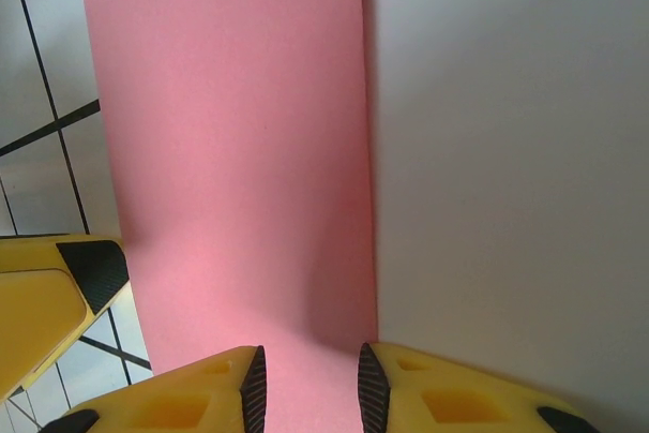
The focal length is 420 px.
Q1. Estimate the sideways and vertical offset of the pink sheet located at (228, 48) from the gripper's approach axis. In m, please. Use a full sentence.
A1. Move the gripper 0.020 m to the left and 0.062 m up.

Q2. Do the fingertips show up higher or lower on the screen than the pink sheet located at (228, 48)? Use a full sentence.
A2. In the image, the fingertips appear lower than the pink sheet located at (228, 48).

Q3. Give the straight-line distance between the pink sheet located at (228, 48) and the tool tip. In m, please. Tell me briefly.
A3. The fingertips are 0.074 m from the pink sheet.

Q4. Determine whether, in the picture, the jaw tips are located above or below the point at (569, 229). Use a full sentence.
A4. The jaw tips appear below the point at (569, 229) in the picture.

